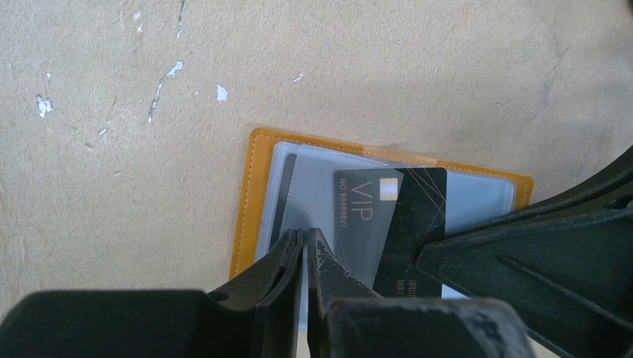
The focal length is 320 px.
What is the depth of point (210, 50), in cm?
14.3
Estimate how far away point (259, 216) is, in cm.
15.7
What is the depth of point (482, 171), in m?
0.188
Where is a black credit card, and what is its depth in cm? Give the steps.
Position in the image: (390, 212)
Endpoints: (336, 232), (443, 232)
Span in the image = 443 − 336 = 107 px
Physical span ≈ 5.7 cm
Distance from the camera = focal length × physical span / span in the image = 320 × 5.7 / 107 = 17.0 cm
